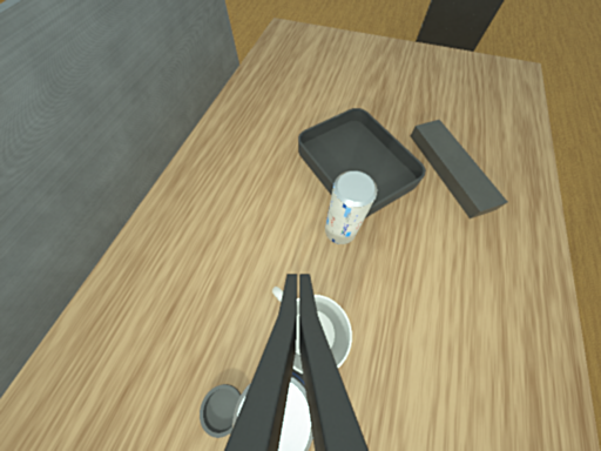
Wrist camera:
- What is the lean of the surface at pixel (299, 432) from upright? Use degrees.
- About 90°
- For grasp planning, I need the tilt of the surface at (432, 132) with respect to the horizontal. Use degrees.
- About 0°
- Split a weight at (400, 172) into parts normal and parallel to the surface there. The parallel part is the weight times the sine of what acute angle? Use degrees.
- About 1°
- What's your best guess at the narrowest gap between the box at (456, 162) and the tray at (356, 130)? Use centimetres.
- About 4.1 cm
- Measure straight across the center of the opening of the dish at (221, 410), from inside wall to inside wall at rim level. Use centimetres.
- About 4.5 cm
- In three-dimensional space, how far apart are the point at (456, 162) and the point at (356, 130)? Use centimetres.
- About 19.9 cm
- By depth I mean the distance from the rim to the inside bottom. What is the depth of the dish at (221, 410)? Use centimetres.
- About 0.9 cm
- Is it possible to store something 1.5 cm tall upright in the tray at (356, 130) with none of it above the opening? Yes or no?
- Yes
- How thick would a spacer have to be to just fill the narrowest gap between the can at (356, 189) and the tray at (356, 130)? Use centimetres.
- About 0.6 cm
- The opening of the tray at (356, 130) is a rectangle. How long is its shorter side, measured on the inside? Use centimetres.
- About 15.5 cm
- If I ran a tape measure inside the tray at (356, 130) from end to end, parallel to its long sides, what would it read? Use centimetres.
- About 19.9 cm
